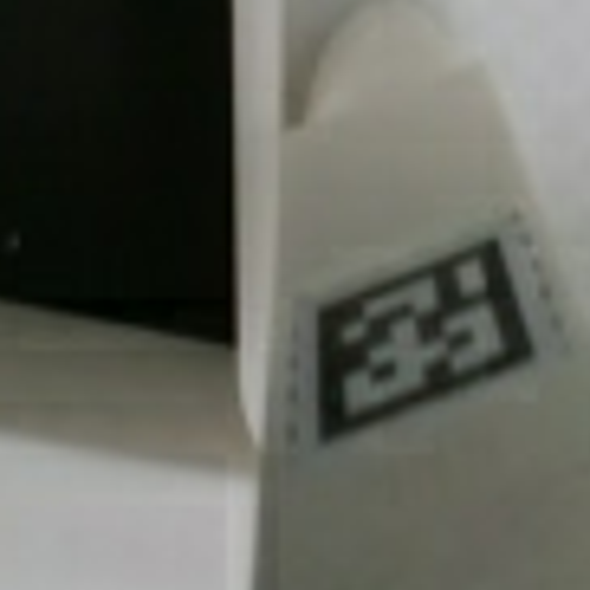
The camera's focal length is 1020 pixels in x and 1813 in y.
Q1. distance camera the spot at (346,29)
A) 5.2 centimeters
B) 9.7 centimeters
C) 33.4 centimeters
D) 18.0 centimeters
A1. D) 18.0 centimeters

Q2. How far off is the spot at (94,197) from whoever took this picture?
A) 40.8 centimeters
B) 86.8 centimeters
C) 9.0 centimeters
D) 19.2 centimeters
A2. D) 19.2 centimeters

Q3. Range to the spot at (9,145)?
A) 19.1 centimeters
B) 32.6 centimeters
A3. A) 19.1 centimeters

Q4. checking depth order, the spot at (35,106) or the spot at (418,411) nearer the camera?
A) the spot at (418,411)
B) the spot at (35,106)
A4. A) the spot at (418,411)

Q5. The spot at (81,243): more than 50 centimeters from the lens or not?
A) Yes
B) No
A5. B) No

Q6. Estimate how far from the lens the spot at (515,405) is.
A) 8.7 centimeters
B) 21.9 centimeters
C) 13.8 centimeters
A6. A) 8.7 centimeters

